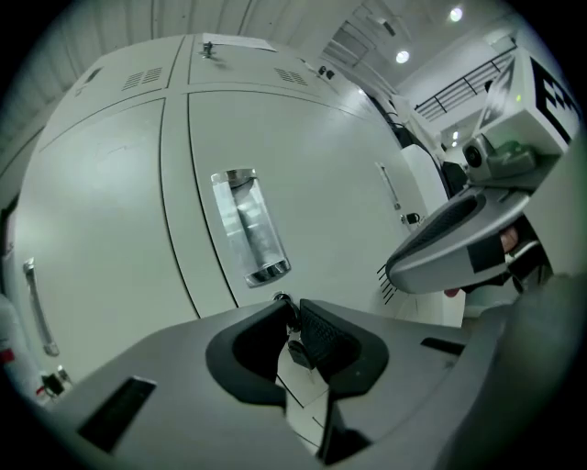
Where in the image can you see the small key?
(298, 351)

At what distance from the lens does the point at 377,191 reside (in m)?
0.23

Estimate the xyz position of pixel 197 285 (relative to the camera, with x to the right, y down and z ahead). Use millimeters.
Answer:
(-73, 40, 92)

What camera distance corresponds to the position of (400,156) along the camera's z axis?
0.36 metres

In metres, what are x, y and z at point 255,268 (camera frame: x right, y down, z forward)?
(-0.032, 0.029, 0.114)

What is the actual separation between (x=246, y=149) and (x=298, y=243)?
115 millimetres

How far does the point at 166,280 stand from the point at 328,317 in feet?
0.39

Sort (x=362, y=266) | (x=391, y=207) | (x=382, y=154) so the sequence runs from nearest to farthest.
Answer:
(x=362, y=266)
(x=391, y=207)
(x=382, y=154)

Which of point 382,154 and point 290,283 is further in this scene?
point 382,154

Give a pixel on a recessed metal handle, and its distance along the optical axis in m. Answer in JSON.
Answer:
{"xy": [247, 226], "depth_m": 0.118}

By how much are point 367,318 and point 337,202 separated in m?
0.14

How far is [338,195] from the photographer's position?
0.18m

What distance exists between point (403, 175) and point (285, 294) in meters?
0.44

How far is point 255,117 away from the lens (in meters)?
0.14

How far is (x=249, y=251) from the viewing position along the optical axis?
114 mm

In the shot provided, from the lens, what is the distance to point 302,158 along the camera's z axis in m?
0.16

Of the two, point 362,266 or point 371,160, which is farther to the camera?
point 371,160

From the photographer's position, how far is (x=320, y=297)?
0.442ft

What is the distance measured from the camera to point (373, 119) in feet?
1.13
